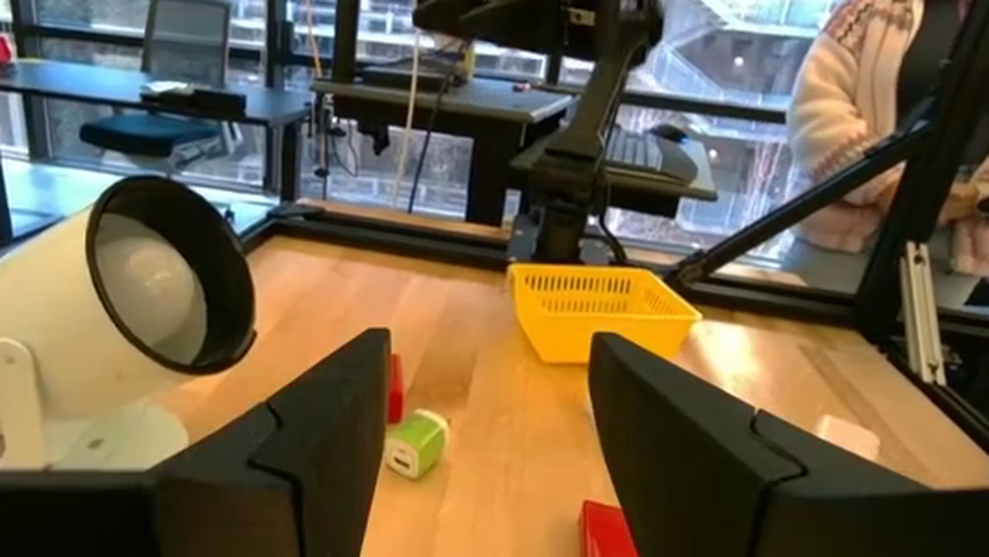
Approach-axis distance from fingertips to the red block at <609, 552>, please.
156 millimetres

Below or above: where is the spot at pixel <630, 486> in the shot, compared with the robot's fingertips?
below

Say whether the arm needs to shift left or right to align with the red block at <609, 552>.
right

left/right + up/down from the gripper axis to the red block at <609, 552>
right: 87 millimetres, down: 212 millimetres

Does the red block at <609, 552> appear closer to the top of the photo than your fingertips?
no

